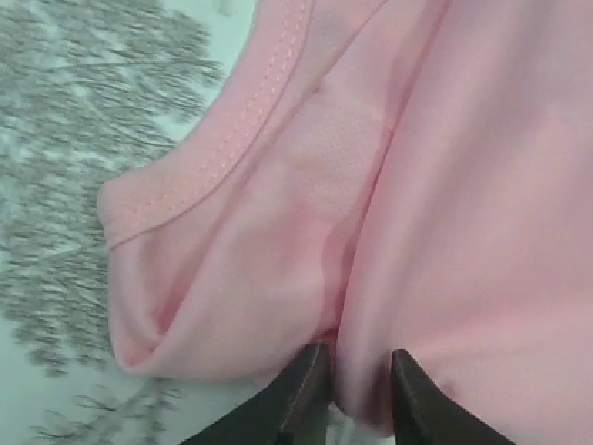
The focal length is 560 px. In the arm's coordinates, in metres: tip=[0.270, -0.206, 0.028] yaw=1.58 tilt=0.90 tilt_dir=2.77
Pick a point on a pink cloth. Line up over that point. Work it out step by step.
Pink cloth: pixel (532, 166)
Where the gripper would land: (344, 355)
Error right in the image ≈ 0.065 m
Error up in the image ≈ 0.056 m
Image right, in the arm's axes = (cos(yaw), sin(yaw)) = (cos(1.58), sin(1.58)) = (-0.009, 1.000)
Image up, in the arm's axes = (-sin(yaw), cos(yaw)) = (-1.000, -0.009)
Move = error right * image right + error up * image up = 0.065 * (-0.009, 1.000) + 0.056 * (-1.000, -0.009) = (-0.057, 0.064) m
New position = tip + move = (0.270, -0.206) + (-0.057, 0.064) = (0.213, -0.142) m
Distance to move = sqrt((-0.057)^2 + 0.064^2) = 0.086 m
Already lined up (within 0.02 m)? 0.086 >= 0.02, so no
